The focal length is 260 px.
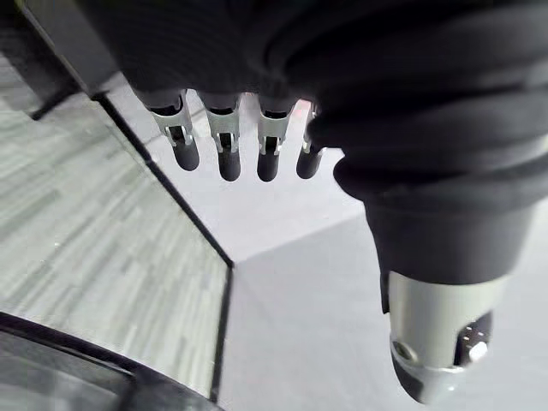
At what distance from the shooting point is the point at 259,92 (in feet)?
0.273

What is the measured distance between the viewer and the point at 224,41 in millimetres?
64

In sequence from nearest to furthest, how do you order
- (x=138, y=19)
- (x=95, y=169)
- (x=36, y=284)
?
(x=138, y=19), (x=36, y=284), (x=95, y=169)

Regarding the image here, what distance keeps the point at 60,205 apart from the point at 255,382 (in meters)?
0.919

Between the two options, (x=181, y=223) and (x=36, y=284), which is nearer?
(x=36, y=284)

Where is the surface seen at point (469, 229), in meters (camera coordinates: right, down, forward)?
(0.046, 0.004, 0.063)

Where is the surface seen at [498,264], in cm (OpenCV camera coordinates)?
(6.3, 1.5, 7.4)

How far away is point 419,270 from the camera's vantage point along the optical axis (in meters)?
0.087

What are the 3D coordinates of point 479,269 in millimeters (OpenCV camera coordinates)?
(57, 16, 75)

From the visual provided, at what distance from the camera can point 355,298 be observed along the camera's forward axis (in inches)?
44.01

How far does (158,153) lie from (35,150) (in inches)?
19.37

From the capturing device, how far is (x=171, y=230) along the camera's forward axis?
1089 millimetres

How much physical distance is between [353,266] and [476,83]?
1283mm

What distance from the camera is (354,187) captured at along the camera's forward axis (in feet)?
0.243

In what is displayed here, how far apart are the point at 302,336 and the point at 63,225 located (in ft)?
3.062

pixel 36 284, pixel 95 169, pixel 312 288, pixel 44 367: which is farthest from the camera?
pixel 312 288

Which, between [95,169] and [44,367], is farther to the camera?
[95,169]

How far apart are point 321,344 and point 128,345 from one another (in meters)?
0.679

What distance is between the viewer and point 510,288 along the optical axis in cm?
88.5

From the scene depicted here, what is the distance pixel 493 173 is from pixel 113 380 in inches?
7.79

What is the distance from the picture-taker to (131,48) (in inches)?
2.87

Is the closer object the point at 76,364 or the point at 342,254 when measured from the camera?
the point at 76,364

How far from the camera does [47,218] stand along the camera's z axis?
2.355 feet
